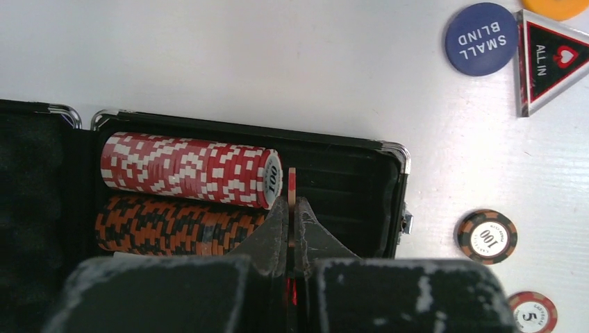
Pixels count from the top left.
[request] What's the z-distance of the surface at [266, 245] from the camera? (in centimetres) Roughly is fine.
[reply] 9cm from the camera.
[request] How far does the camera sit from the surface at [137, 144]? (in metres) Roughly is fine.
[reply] 0.19m from the camera.
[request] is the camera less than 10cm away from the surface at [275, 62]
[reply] no
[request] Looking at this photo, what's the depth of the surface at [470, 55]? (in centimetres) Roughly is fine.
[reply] That's 21cm.
